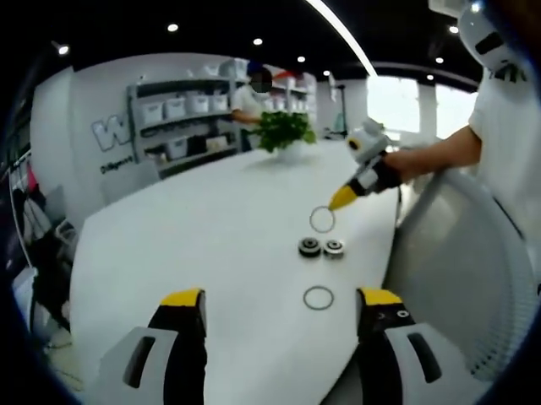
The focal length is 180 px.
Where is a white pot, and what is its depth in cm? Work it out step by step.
Position in the image: (290, 155)
Edge pixels: (279, 160), (301, 149)
Apparent span = √((301 − 279)² + (160 − 149)²) = 25 px
Real span ≈ 13.7 cm
Depth = focal length × real span / apparent span = 180 × 13.7 / 25 = 98.6 cm
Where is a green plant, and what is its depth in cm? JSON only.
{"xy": [281, 128], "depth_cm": 86.1}
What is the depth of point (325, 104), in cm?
454.5
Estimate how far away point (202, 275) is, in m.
0.290
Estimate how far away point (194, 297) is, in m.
0.092
